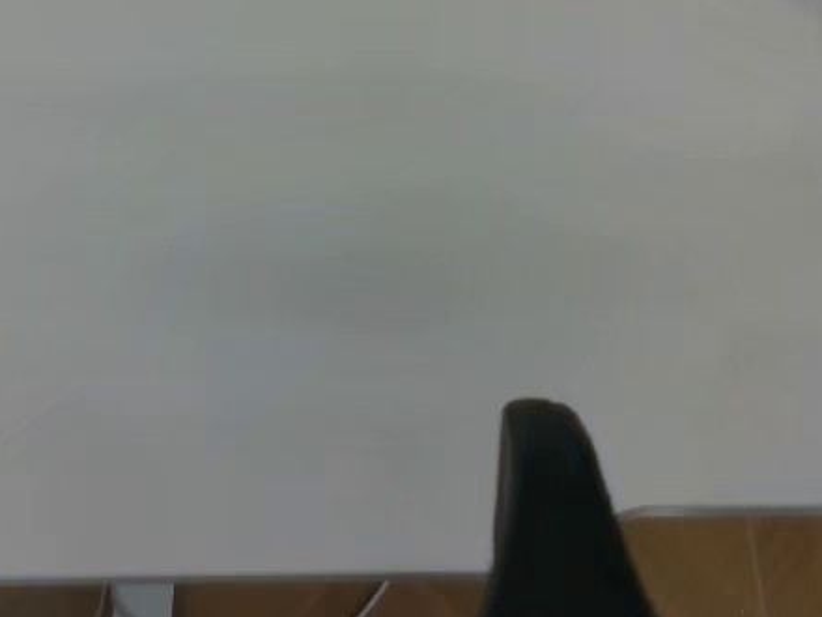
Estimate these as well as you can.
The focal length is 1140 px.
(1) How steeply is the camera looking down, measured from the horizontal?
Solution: Approximately 68 degrees.
